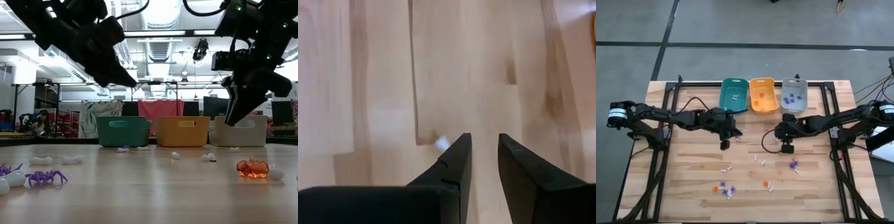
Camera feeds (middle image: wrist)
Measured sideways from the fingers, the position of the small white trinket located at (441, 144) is 32 millimeters left.
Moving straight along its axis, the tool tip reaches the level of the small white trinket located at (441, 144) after 41 millimeters.
